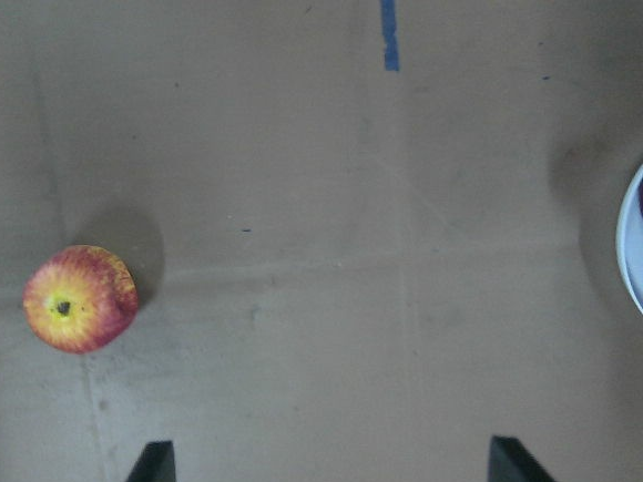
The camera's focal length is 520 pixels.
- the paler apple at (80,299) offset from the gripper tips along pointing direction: 0.162 m
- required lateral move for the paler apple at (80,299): left
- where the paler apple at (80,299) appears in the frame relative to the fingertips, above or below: above
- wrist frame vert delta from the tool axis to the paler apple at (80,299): up: 0.021 m
